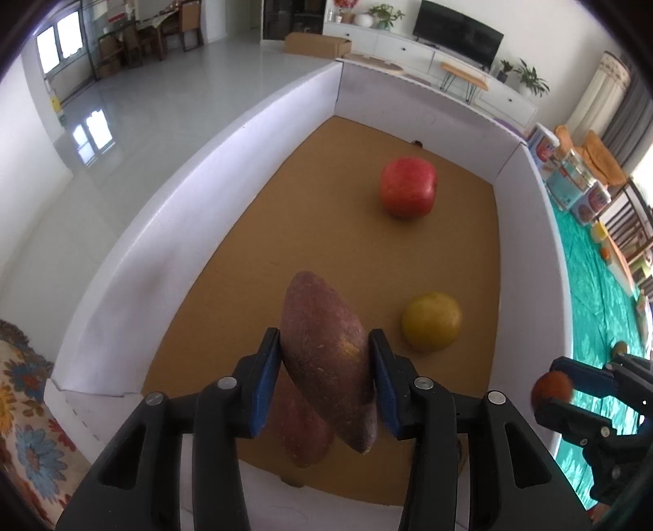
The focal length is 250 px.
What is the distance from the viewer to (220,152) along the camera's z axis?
15.6 cm

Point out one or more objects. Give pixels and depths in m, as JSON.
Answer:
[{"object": "yellow-green fruit", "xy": [432, 320], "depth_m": 0.171}, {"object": "white-walled box", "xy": [229, 138], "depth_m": 0.157}, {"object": "red apple", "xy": [407, 185], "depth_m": 0.220}]

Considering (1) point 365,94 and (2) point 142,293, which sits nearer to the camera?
(2) point 142,293

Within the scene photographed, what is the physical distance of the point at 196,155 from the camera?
0.146 meters

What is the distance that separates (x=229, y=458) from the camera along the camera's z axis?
47 millimetres

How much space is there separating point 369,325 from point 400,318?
29mm

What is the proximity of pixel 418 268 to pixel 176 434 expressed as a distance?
23.5 cm

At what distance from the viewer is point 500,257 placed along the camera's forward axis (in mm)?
260

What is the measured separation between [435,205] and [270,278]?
0.701 feet

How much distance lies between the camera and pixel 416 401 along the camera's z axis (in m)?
0.071

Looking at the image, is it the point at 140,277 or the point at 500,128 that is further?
the point at 500,128

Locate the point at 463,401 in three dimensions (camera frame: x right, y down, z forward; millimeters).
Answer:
(48, 45, 68)

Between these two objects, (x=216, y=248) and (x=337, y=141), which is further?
(x=337, y=141)

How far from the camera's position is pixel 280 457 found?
0.492 ft

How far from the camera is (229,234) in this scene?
0.230 metres

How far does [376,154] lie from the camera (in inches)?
12.26

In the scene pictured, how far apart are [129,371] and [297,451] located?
13.7 centimetres

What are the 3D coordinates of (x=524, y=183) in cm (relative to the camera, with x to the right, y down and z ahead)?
(25.6, -11.1, 23.1)
